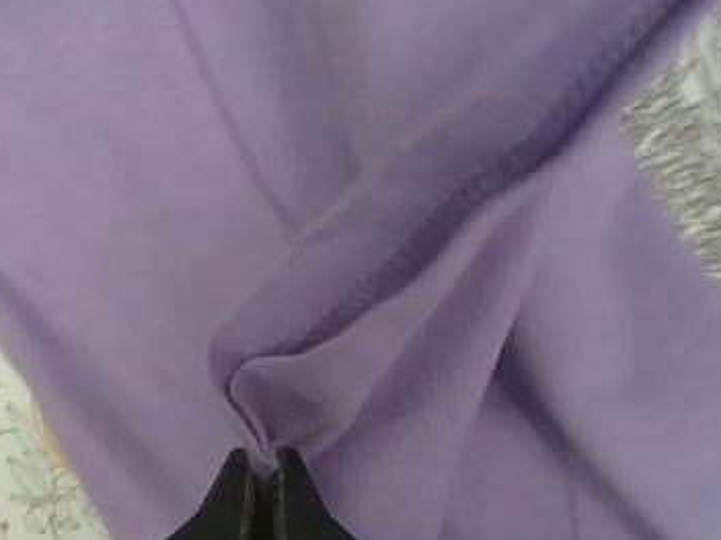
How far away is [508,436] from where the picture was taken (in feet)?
0.634

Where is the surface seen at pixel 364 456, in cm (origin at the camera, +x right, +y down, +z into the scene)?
(0.1, 4.5, 19.1)

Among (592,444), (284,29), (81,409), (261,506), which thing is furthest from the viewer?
(81,409)

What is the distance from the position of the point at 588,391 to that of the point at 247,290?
0.301 ft

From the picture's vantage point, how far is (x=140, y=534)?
0.762 feet

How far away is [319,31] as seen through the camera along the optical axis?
210 mm

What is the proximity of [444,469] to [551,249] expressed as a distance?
0.056 meters

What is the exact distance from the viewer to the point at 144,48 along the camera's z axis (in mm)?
226

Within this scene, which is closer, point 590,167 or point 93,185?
point 590,167

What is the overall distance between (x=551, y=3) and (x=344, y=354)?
0.299ft

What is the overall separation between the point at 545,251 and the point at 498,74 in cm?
4.1

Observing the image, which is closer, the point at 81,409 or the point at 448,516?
the point at 448,516

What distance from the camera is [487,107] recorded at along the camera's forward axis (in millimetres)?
188

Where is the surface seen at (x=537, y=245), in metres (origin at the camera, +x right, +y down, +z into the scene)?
(0.038, -0.005, 0.184)

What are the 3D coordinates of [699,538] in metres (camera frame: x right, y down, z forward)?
(0.075, 0.060, 0.181)

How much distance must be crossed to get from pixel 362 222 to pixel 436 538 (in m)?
0.079

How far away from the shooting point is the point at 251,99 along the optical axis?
0.220 meters

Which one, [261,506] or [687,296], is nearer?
[261,506]

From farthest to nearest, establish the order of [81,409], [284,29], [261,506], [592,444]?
[81,409] > [284,29] > [592,444] > [261,506]

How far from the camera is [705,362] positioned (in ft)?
0.619

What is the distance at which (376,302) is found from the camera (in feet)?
0.607

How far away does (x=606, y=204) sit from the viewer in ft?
0.627

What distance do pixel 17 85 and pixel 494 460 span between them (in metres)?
0.173
